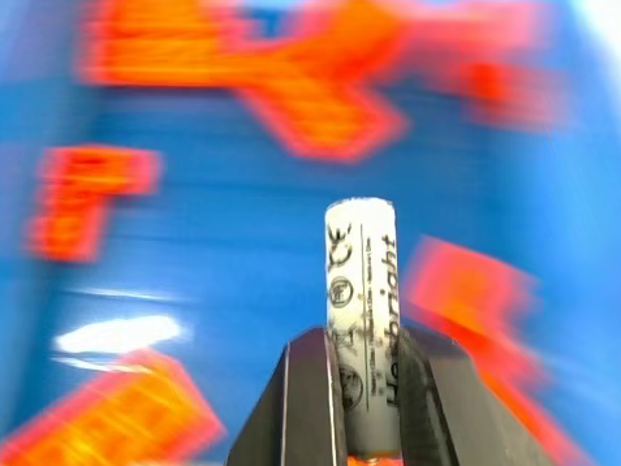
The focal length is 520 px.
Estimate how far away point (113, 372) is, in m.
0.176
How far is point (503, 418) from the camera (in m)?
0.065
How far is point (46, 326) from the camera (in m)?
0.181
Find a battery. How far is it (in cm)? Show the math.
Location: (359, 305)
Opposite edges: (359, 198), (368, 458)
Size in pixels = √((368 − 359)² + (458 − 198)²) = 260 px
Physical size ≈ 4.8 cm
Distance = focal length × physical size ÷ size in pixels = 520 × 4.8 ÷ 260 = 9.6 cm
